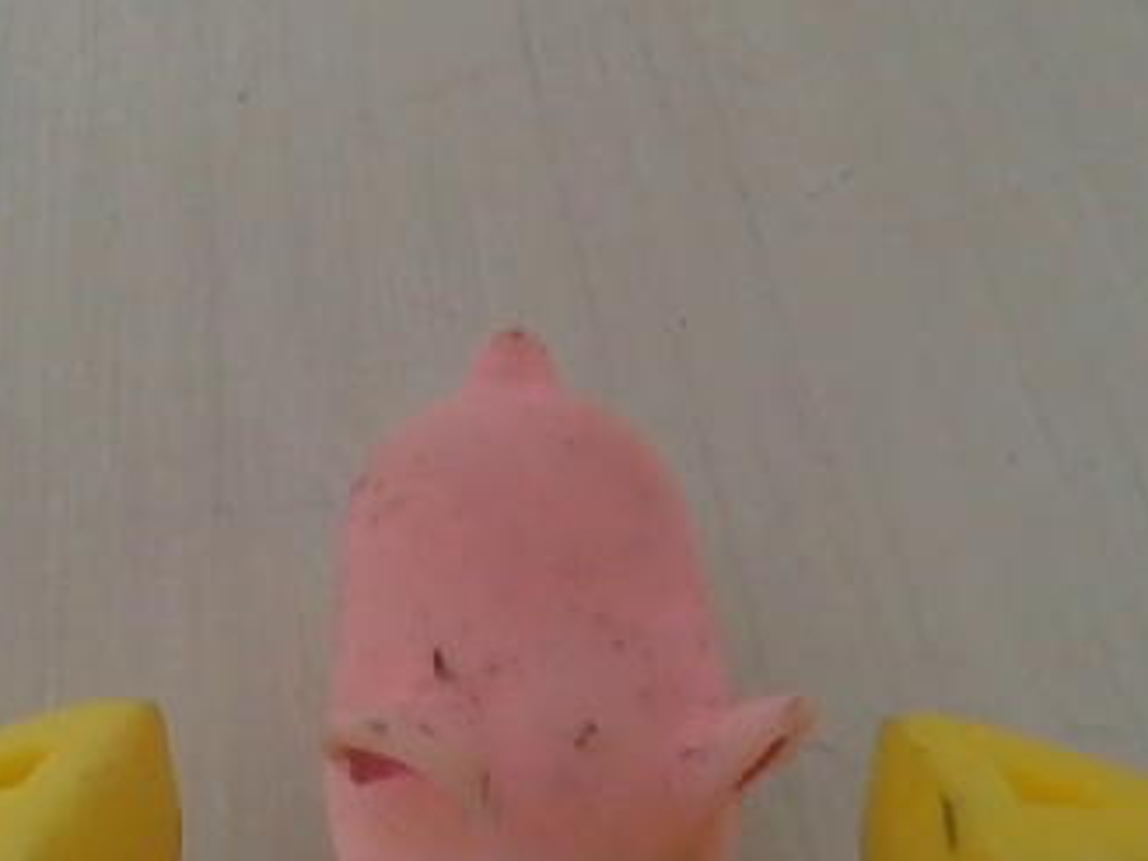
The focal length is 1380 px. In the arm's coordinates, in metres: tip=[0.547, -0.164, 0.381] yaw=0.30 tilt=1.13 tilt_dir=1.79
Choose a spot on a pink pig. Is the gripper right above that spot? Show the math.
Pink pig: at (523, 708)
Spot straight below the gripper: (527, 781)
Gap right in the picture: about -0.002 m
Gap up in the picture: about 0.002 m
Picture right, in the arm's axes = (cos(yaw), sin(yaw)) = (cos(0.30), sin(0.30)) = (0.955, 0.296)
Picture up, in the arm's axes = (-sin(yaw), cos(yaw)) = (-0.296, 0.955)
Move = gap right * picture right + gap up * picture up = -0.002 * (0.955, 0.296) + 0.002 * (-0.296, 0.955) = (-0.003, 0.001) m
Target = tip + move = (0.547, -0.164) + (-0.003, 0.001) = (0.544, -0.163) m
Distance to move = sqrt((-0.003)^2 + 0.001^2) = 0.003 m
Lined up (within 0.02 m)? 0.003 < 0.02, so yes
